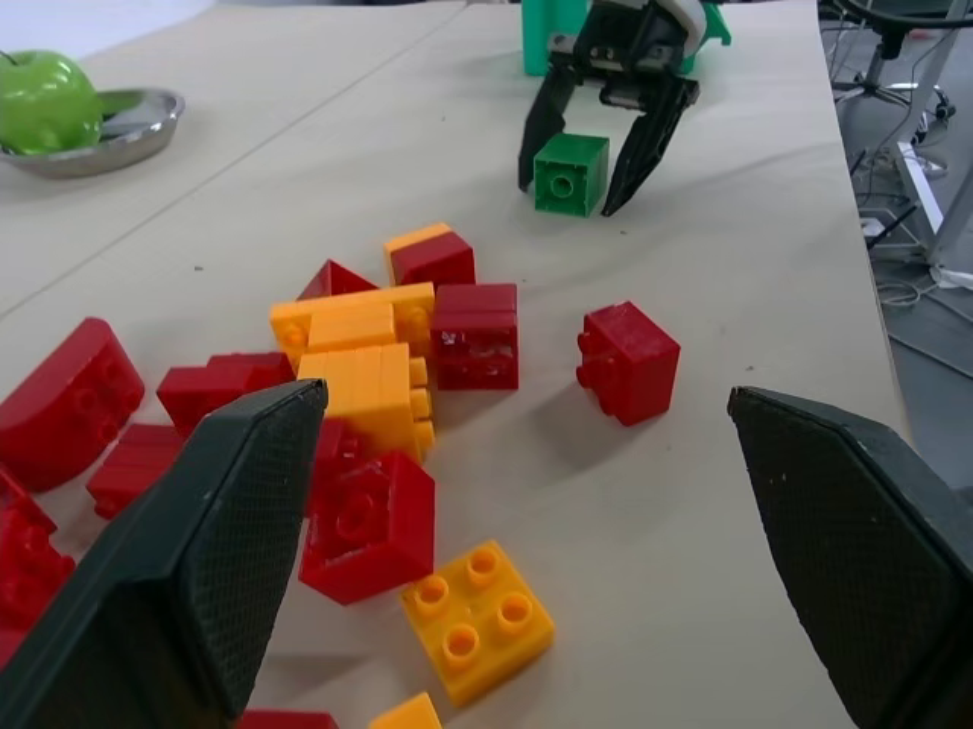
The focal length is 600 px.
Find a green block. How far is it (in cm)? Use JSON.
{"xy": [572, 160], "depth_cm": 31.8}
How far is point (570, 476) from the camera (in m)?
0.195
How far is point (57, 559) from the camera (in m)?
0.165
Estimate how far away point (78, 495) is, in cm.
20.6
